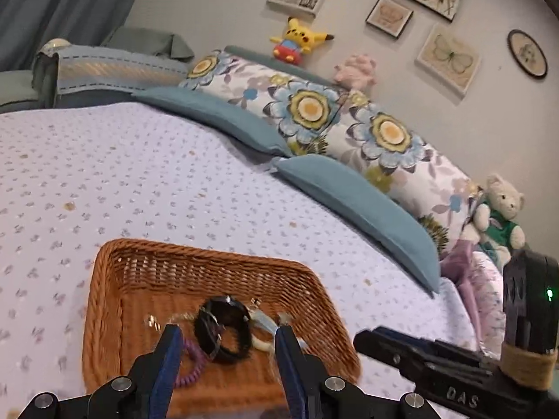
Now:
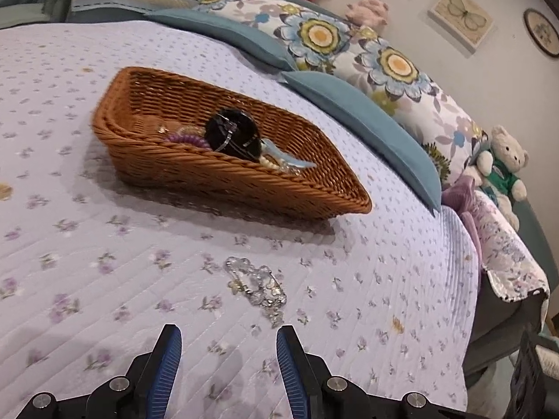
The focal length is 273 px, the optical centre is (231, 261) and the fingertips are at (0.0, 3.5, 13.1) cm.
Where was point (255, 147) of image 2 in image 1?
[246, 335]
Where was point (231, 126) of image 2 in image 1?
[219, 329]
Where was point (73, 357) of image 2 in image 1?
out of view
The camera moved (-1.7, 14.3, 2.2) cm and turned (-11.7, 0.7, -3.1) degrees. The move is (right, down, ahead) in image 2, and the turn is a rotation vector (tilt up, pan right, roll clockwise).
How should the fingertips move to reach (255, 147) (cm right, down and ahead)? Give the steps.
Match in image 1: (246, 335)
Lens distortion: too large to triangulate
Estimated depth ≈ 27.6 cm
Right of the camera ≈ 2.7 cm
Down from the camera ≈ -12.4 cm
From the fingertips = (right, down, depth) - fingertips = (2.7, -12.4, 27.6) - (0.0, 3.5, 13.1) = (2.7, -15.9, 14.5) cm
Between the fingers? no
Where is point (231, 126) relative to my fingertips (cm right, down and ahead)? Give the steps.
Match in image 1: (219, 329)
Lens distortion: too large to triangulate
Estimated depth ≈ 24.4 cm
Right of the camera ≈ 0.0 cm
Down from the camera ≈ -13.2 cm
From the fingertips = (right, down, depth) - fingertips = (0.0, -13.2, 24.4) - (0.0, 3.5, 13.1) = (0.0, -16.7, 11.3) cm
Between the fingers? no
